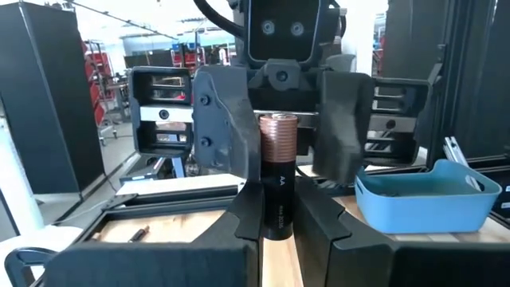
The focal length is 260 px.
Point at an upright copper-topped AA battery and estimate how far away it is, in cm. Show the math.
Pixel: (278, 179)
Edges: (278, 116), (278, 240)
Apparent size = 240 − 116 = 124 px
Real size ≈ 4.6 cm
Distance = focal length × real size / apparent size = 260 × 4.6 / 124 = 9.6 cm
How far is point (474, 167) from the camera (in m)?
0.569
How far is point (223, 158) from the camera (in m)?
0.134
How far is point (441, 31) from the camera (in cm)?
48.3
